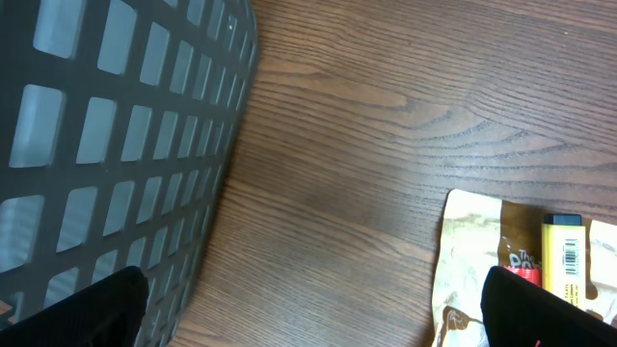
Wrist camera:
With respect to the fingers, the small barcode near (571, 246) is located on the right.
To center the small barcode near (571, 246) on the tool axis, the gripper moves 18.7cm right and 7.1cm down.
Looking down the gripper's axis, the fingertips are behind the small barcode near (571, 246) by 10.5cm.
